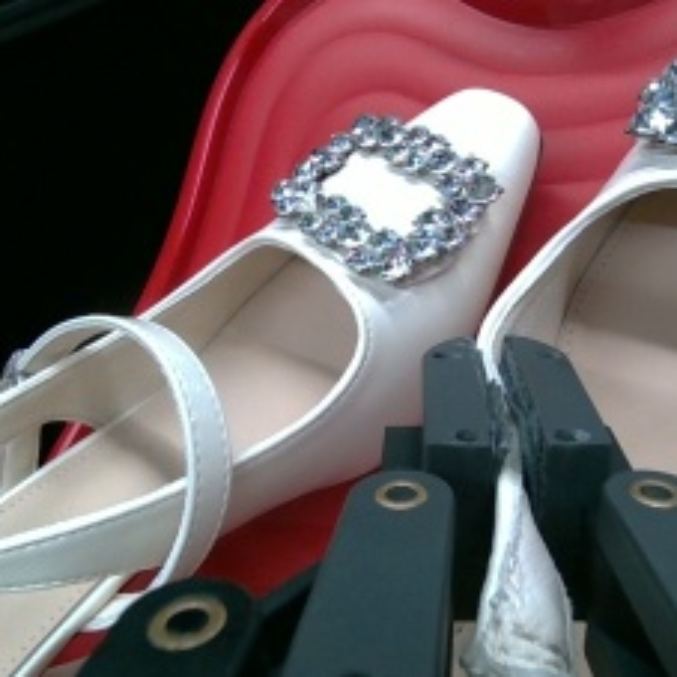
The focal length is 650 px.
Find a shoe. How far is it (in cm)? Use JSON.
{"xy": [287, 341], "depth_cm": 18.0}
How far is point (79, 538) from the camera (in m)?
0.12
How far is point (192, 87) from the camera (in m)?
1.07
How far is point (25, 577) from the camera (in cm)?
11.9
